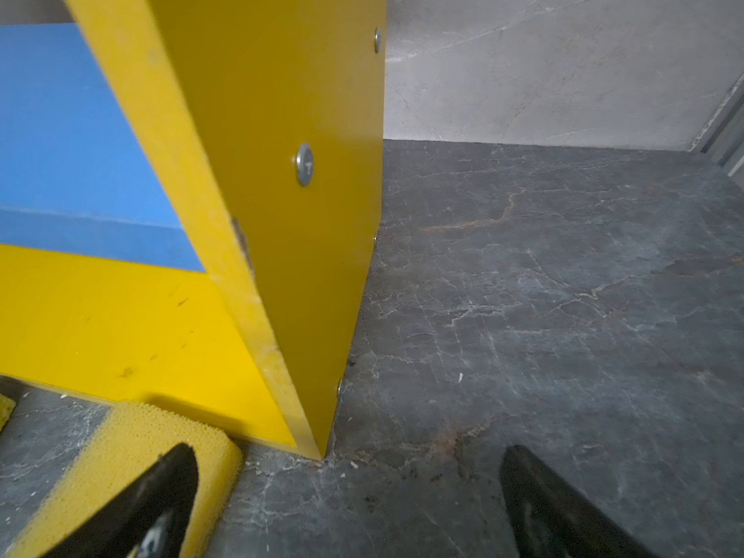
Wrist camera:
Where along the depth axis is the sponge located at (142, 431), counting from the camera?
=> 15.6 centimeters
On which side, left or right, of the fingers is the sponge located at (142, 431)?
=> Left
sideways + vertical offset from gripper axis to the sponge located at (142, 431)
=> Left by 10.3 centimeters, down by 4.7 centimeters
